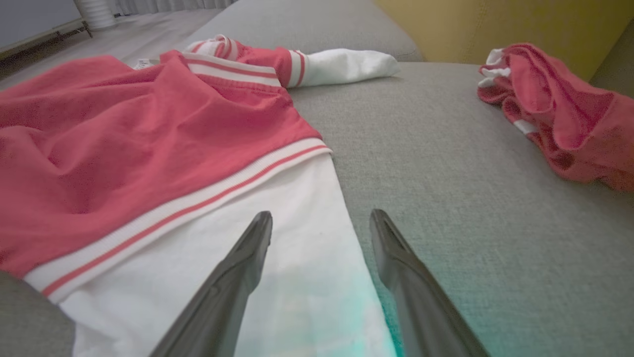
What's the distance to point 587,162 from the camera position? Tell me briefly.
Around 132 millimeters.
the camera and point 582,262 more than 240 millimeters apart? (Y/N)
N.
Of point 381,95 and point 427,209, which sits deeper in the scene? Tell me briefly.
That would be point 381,95.
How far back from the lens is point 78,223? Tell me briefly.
Roughly 117 millimeters from the viewpoint.
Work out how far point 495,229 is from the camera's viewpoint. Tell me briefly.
It's roughly 127 millimeters from the lens.
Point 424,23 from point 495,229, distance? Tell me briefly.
My estimate is 611 millimeters.
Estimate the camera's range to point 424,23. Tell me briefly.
Approximately 547 millimeters.
